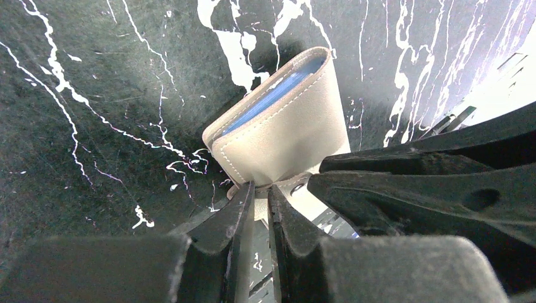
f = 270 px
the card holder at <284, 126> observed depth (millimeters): 127
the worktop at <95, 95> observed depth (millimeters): 90
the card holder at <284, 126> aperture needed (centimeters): 7.1
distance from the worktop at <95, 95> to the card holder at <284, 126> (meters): 0.076
